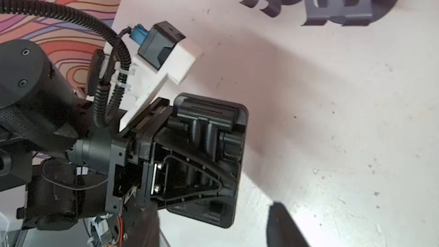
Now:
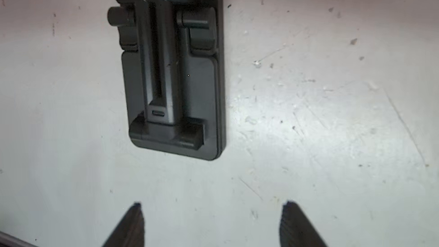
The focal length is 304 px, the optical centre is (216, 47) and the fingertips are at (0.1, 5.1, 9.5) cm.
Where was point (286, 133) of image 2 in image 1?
[314, 225]
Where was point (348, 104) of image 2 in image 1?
[359, 231]
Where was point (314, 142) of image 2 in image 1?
[329, 242]
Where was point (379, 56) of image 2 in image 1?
[388, 212]
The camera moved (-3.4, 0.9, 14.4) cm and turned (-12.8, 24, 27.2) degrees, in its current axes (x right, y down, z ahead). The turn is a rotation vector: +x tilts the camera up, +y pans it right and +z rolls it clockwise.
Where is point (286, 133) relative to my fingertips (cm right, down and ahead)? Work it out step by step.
Match in image 1: (314, 225)
Lens distortion: small, but non-square pixels can throw off triangulation
Estimated depth ≈ 19.5 cm
Right of the camera ≈ 4.5 cm
Down from the camera ≈ 5.1 cm
Offset = (right, down, depth) − fingertips = (4.5, 5.1, 19.5) − (0.1, 5.1, 9.5) = (4.4, 0.0, 10.0) cm
Between the fingers? no
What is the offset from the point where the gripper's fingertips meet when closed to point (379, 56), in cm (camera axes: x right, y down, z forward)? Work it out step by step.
Match in image 1: (388, 212)
Lens distortion: small
Corrected for the turn = (388, 212) rotated by (12.8, -24, -27.2) degrees = (273, 68)
Shift in x = 273 − 379 = -106 px
Pixels from centre = 273 − 216 = 57 px
Depth = (focal length × move right − pixels from centre × move ahead) ÷ shift = (304 × (-3.4) − 57 × 14.4) ÷ (-106) = (-1033.6 − 820.8) ÷ (-106) = -1854.4 ÷ (-106) = 17.5 cm
Right of the camera = (x − centre x) × depth ÷ focal length = (379 − 216) × 17.5 ÷ 304 = 9.4 cm
Down from the camera = (y − centre y) × depth ÷ focal length = (56 − 47) × 17.5 ÷ 304 = 0.5 cm
Offset = (right, down, depth) − fingertips = (9.4, 0.5, 17.5) − (0.1, 5.1, 9.5) = (9.3, -4.6, 8.0) cm
Between the fingers? no
